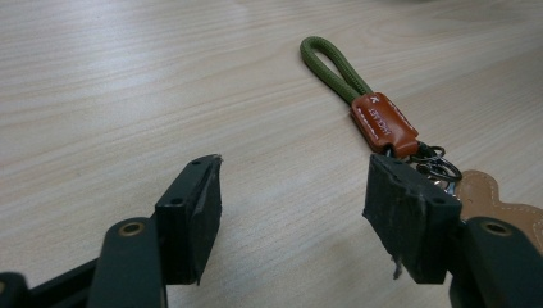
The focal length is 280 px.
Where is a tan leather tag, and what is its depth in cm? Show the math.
Pixel: (387, 130)
Opposite edges: (359, 98), (406, 155)
Apparent size = sqrt((406 - 359)^2 + (155 - 98)^2) = 74 px
Real size ≈ 4.1 cm
Depth = focal length * real size / apparent size = 280 * 4.1 / 74 = 15.5 cm
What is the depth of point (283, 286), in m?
0.102
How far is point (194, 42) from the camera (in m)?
0.184
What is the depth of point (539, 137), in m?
0.171
